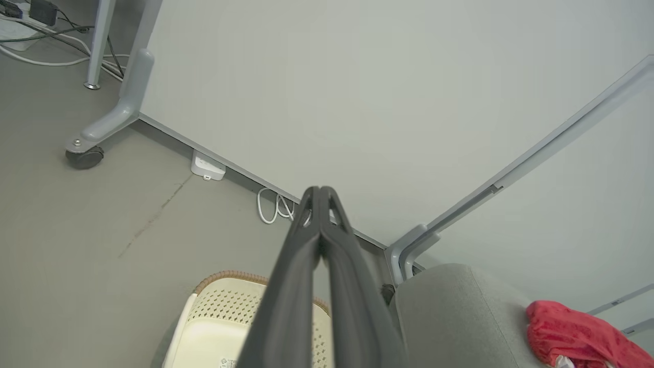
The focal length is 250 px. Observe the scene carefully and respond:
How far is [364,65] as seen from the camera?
0.582 m

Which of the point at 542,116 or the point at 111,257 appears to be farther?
the point at 542,116

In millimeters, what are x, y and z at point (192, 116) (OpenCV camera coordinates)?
(-350, -157, 655)

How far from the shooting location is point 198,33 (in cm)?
54.5

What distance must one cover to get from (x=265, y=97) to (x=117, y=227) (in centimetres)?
43.0

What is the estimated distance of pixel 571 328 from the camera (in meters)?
0.444

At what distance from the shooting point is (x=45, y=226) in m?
0.430

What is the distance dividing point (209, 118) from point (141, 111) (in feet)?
0.589

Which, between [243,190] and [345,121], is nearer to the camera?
[345,121]

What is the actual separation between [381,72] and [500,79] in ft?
0.968

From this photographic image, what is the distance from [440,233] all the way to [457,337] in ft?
1.439

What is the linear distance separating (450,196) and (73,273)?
36.81 inches

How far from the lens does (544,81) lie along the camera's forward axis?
595 millimetres

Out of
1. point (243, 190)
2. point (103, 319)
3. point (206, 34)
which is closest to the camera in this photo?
point (103, 319)

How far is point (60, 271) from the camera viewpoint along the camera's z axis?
40.3cm

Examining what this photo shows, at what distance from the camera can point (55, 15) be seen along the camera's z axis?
733 mm

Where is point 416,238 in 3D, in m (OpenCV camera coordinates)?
(0.331, 0.227, 0.909)

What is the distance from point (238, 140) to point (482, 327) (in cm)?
72.4

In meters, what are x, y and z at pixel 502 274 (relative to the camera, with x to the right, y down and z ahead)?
(0.750, 0.416, 1.037)

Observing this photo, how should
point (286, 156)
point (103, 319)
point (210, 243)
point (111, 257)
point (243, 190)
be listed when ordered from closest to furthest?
1. point (103, 319)
2. point (111, 257)
3. point (210, 243)
4. point (286, 156)
5. point (243, 190)

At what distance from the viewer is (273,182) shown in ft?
2.548

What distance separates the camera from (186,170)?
71.7 centimetres
